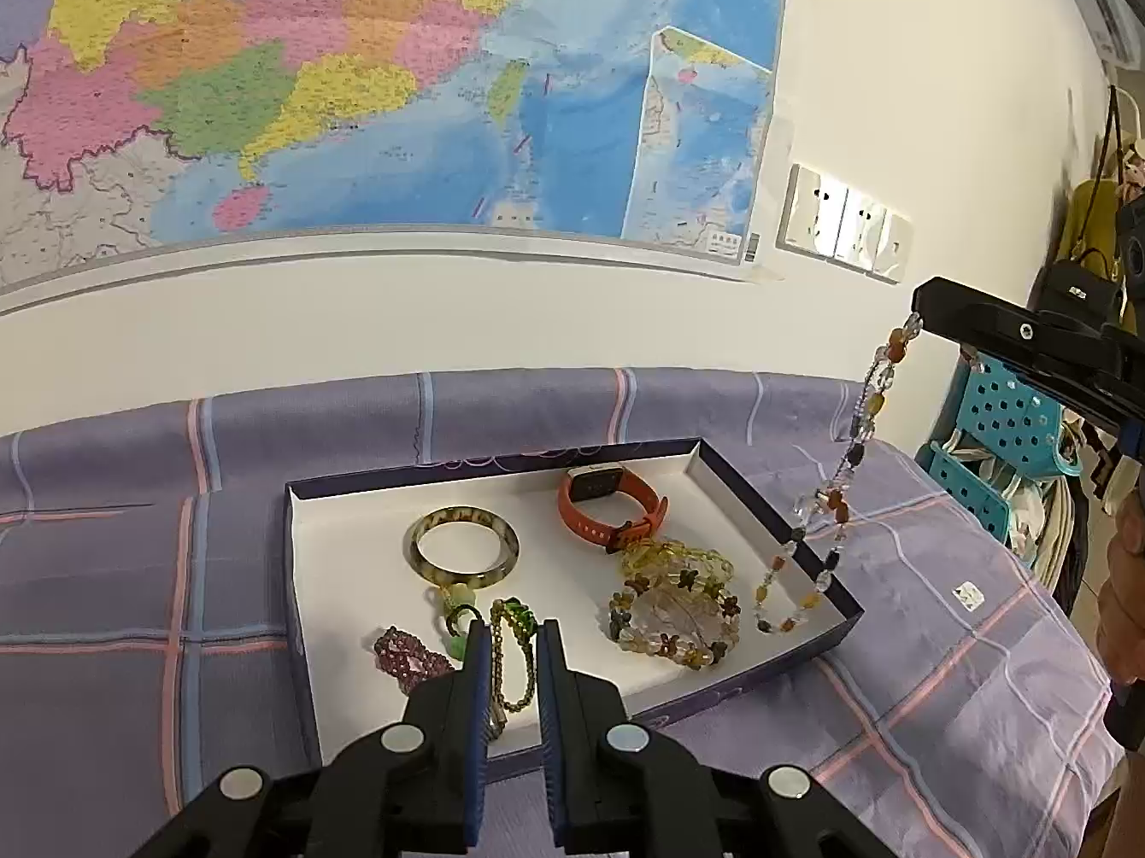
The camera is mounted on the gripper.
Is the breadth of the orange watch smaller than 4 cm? No
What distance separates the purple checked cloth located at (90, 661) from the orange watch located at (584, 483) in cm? Around 31.3 cm
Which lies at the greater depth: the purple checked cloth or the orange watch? The orange watch
